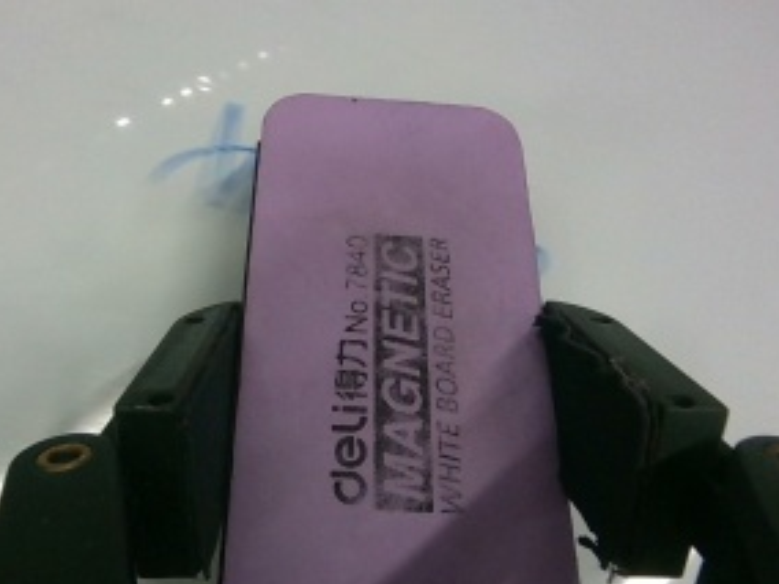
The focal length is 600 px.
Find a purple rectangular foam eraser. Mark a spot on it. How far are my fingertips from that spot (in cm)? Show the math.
Where the fingertips would meet: at (385, 369), depth: about 11.4 cm
Purple rectangular foam eraser: at (401, 555), depth: about 7.6 cm
Ahead = object depth - fingertip depth = 7.6 - 11.4 = -3.8 cm
Right of the fingertips: about -0.1 cm
Down from the fingertips: about 2.1 cm
Distance = sqrt(ahead^2 + right^2 + down^2) = sqrt((-3.8)^2 + (-0.1)^2 + 2.1^2) = 4.3 cm
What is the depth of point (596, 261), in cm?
14.1
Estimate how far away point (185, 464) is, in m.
0.068
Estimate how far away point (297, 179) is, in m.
0.097
